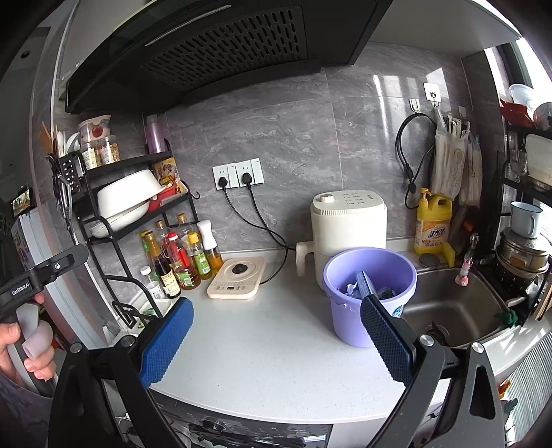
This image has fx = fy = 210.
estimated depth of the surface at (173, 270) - 698 mm
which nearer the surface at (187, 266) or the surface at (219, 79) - the surface at (219, 79)
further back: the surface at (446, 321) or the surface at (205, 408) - the surface at (446, 321)
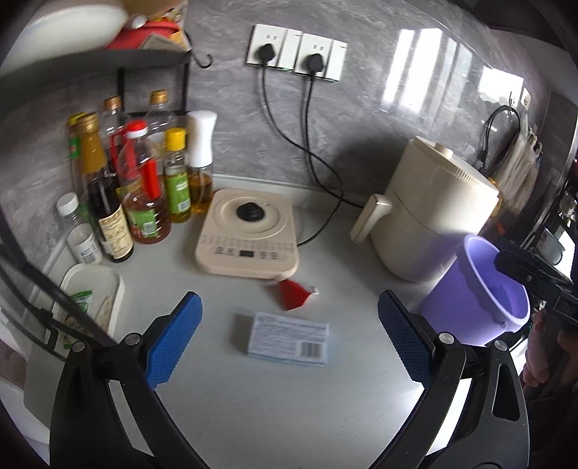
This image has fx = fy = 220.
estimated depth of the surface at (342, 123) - 417 mm
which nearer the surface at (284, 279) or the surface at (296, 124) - the surface at (284, 279)
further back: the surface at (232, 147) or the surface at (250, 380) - the surface at (232, 147)
